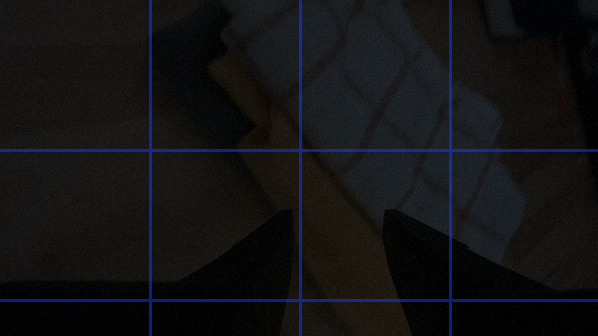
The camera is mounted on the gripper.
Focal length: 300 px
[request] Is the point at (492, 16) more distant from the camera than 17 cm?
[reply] Yes.
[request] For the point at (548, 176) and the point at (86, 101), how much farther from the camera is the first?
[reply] Approximately 29.2 cm.
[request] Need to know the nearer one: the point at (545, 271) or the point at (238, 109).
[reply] The point at (238, 109).
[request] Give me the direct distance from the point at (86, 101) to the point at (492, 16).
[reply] Just about 46.5 cm.
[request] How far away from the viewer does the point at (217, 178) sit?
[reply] About 19.6 cm.
